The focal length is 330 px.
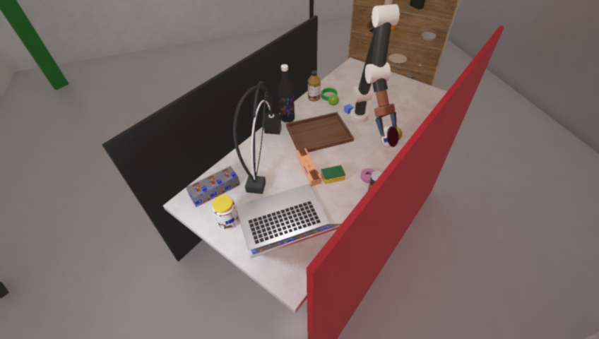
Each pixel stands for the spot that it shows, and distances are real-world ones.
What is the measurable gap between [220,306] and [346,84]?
147.2 centimetres

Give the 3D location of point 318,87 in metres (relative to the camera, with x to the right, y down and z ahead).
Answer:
(0.104, -0.439, 1.759)

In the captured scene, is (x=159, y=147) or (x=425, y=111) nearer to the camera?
(x=159, y=147)

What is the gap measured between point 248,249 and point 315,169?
44.8 centimetres

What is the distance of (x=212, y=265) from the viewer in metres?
2.060

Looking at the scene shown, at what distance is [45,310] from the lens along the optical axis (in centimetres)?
189.8

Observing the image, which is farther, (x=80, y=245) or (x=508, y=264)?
(x=80, y=245)

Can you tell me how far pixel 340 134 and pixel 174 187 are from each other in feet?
3.013

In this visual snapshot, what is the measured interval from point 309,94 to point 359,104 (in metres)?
0.305

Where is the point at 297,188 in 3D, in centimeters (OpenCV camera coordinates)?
(-1.0, 8.2, 139.3)

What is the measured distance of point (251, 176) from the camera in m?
1.361

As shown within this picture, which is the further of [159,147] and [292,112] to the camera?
[292,112]

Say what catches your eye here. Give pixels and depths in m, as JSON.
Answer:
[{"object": "laptop", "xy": [282, 219], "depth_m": 1.290}, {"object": "box", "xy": [212, 186], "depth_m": 1.349}, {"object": "bottle", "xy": [313, 87], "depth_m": 1.748}]

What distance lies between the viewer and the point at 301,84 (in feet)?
7.566

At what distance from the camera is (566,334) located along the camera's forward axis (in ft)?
5.739

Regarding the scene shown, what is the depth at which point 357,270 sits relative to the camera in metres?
1.256

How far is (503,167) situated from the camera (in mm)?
2548

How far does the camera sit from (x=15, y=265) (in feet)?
6.863
